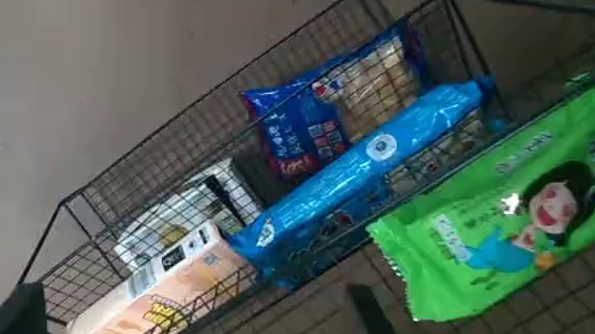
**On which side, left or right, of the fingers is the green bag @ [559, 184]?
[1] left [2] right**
2

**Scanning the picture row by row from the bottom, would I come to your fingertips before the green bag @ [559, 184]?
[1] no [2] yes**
2

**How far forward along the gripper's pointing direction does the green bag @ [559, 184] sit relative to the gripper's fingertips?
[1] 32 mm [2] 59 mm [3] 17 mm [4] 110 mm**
1

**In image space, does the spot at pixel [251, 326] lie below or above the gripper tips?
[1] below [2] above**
1

